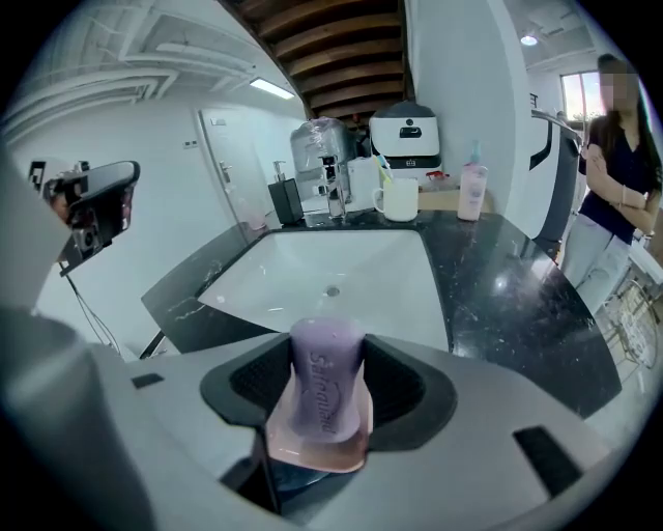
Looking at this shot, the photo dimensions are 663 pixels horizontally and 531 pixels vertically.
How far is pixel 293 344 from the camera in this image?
0.088 m

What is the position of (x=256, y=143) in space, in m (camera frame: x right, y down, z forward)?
(-1.363, -2.182, 2.337)

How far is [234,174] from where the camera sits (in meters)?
2.038

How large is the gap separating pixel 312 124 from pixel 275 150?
2.376 meters

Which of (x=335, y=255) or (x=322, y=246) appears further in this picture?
(x=322, y=246)

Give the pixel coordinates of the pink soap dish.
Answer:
[312, 449]

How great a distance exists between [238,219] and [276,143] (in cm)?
201.1

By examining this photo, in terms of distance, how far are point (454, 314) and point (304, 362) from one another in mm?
169

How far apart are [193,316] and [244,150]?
3.015 metres

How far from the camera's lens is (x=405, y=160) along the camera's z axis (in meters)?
0.980

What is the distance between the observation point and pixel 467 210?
29.7 centimetres

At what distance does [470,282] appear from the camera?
0.171 meters

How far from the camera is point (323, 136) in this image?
1099 millimetres

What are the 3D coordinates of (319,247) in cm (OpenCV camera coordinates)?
(-2.4, -3.2, 36.3)

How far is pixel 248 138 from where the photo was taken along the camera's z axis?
7.047 ft

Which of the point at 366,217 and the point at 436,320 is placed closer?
the point at 436,320

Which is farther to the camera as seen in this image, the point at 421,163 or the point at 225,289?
the point at 421,163

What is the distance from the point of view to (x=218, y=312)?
0.213 meters
